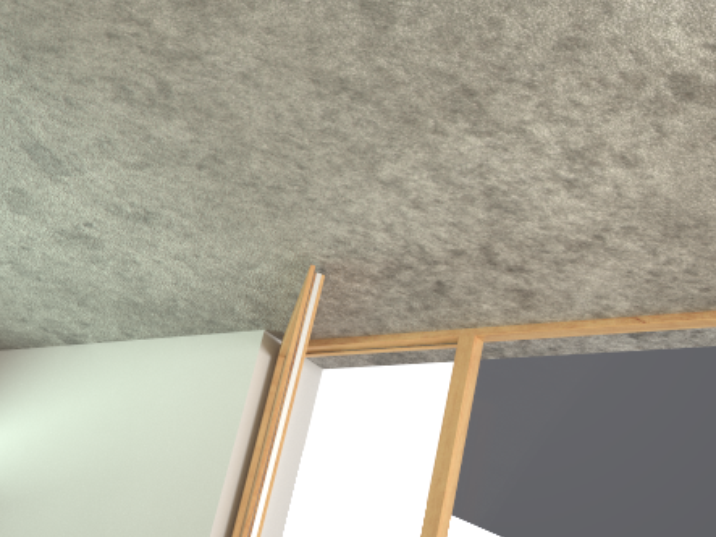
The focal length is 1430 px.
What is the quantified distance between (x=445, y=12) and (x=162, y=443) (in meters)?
3.09

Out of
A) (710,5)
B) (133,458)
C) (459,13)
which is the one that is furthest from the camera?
(133,458)

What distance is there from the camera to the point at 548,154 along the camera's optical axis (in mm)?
4396

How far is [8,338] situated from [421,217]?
2.91 m

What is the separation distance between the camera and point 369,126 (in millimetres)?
4482

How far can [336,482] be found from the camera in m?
22.3

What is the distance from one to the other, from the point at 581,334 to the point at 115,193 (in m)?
1.83

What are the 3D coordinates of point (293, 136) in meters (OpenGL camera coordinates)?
(-0.21, 0.43, -4.65)

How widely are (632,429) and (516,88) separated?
1631mm

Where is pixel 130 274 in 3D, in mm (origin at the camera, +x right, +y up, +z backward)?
(-938, -19, -6029)

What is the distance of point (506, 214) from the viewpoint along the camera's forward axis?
4.82 m

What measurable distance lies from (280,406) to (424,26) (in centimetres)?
187

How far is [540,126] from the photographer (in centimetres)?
426

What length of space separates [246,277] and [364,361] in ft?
2.78

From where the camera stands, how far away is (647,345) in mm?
5294

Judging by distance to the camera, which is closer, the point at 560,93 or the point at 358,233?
the point at 560,93

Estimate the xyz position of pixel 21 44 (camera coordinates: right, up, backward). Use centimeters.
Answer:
(-104, 69, -448)

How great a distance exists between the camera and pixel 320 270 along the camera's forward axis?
18.3 ft

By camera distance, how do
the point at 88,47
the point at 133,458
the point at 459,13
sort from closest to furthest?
1. the point at 459,13
2. the point at 88,47
3. the point at 133,458

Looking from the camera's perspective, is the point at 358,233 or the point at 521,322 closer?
the point at 358,233

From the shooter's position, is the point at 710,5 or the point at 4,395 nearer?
the point at 710,5

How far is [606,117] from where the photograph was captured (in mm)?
4128

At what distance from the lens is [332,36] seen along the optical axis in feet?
13.3
